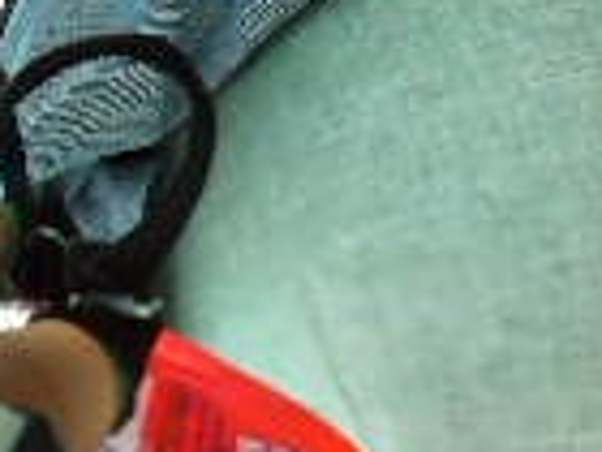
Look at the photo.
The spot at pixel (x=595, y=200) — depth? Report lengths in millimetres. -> 63 mm
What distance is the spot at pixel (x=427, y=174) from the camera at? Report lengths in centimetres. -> 9.1 cm
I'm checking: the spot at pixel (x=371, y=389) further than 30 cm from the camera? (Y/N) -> N
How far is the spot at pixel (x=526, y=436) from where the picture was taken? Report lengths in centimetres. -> 8.0 cm
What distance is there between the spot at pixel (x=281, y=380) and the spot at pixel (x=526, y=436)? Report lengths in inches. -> 4.1 in
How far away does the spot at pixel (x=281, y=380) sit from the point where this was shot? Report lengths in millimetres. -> 146 mm
